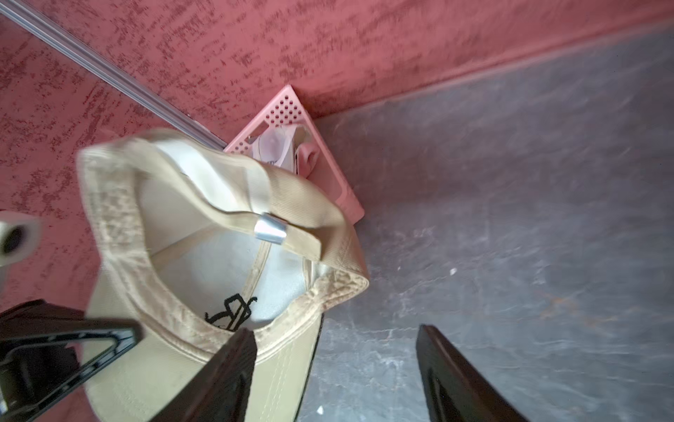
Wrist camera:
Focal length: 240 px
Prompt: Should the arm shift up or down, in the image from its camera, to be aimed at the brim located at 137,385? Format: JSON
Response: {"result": "down"}

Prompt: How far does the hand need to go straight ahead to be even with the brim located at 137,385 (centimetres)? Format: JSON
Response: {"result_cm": 4.4}

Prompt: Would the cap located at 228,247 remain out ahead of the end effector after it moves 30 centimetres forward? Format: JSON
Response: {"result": false}

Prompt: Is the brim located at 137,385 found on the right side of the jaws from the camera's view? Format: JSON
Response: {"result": false}

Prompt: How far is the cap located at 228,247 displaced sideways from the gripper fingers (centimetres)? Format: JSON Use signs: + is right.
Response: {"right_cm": -10.6}

